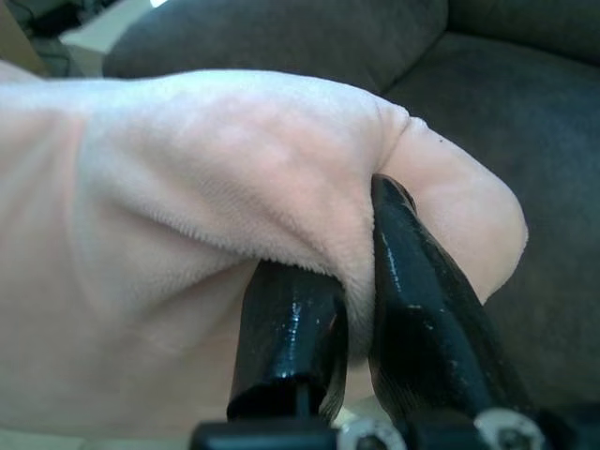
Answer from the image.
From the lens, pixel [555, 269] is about 15.2 in away.
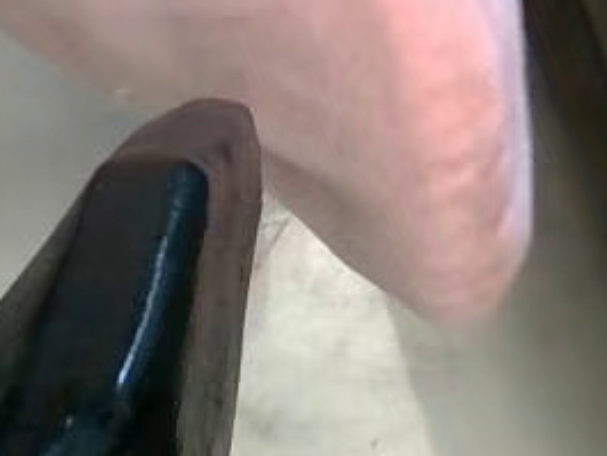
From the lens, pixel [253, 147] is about 3.6 in away.
